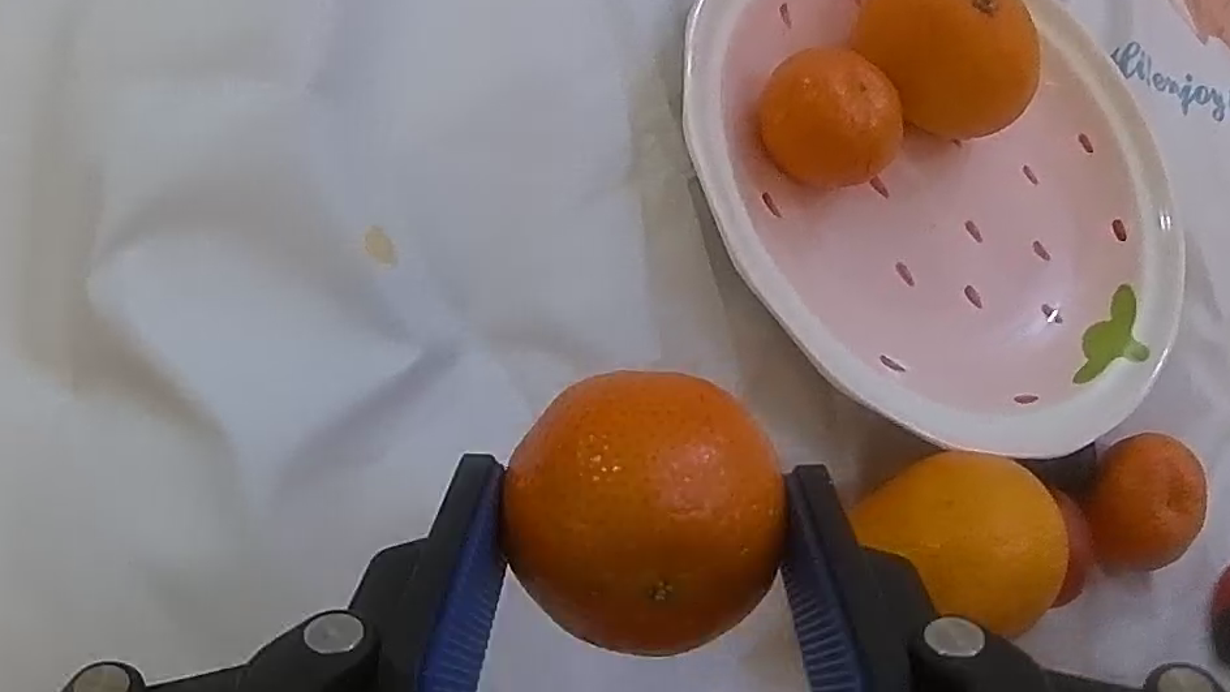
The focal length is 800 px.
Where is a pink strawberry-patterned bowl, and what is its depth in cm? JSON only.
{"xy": [994, 293], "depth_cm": 25.1}
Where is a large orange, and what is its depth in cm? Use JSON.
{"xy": [646, 511], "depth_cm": 10.0}
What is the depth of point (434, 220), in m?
0.197
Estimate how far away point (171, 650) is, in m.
0.138
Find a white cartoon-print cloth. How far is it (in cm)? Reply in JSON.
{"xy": [313, 163], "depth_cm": 18.1}
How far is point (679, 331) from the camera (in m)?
0.209
